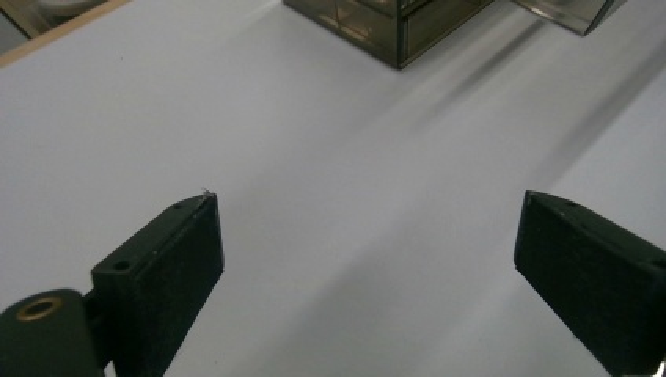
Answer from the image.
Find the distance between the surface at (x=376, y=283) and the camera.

Approximately 15.1 cm.

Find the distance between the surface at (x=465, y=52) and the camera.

Approximately 21.8 cm.

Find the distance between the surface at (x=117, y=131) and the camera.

Approximately 22.8 cm.

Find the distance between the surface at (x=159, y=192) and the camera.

Approximately 19.5 cm.

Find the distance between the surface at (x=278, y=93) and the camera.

Approximately 22.3 cm.

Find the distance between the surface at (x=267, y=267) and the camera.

Approximately 16.2 cm.

